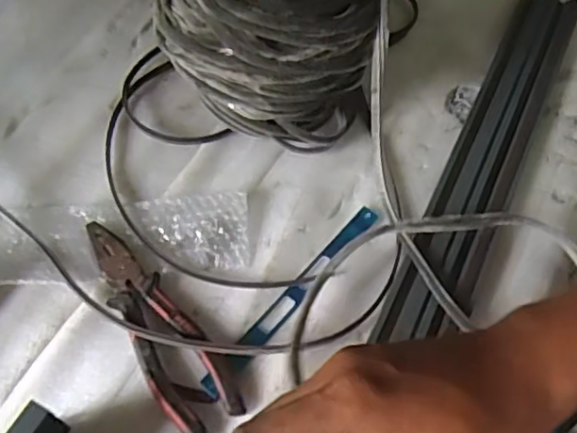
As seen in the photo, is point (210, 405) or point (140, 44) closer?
point (210, 405)

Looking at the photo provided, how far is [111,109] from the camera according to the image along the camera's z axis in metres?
0.635

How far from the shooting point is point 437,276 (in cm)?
51.9

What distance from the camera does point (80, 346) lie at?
522 millimetres

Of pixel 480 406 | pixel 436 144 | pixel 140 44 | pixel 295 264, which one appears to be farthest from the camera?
pixel 140 44

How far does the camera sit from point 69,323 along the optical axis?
529 mm

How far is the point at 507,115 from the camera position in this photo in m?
0.621

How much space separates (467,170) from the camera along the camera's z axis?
572mm

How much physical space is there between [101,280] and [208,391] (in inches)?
5.21

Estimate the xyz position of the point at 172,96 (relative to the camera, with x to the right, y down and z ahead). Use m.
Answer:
(-0.121, -0.126, 0.656)

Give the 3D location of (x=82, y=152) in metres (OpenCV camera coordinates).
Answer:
(-0.197, -0.063, 0.613)

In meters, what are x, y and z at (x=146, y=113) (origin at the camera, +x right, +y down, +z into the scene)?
(-0.142, -0.105, 0.636)

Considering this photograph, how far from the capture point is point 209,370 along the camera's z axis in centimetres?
49.7

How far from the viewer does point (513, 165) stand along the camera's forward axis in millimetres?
593

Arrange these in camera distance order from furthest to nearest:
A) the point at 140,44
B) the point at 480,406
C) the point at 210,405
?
the point at 140,44 → the point at 210,405 → the point at 480,406

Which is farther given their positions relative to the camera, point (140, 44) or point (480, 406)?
point (140, 44)

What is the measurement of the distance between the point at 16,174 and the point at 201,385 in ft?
0.891

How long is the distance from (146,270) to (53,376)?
0.347 feet

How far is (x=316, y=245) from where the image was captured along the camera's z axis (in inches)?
22.15

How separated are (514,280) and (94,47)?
49.9cm

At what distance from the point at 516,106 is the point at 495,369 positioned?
41.2cm

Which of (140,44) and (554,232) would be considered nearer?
(554,232)

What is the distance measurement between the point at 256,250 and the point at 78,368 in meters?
0.169
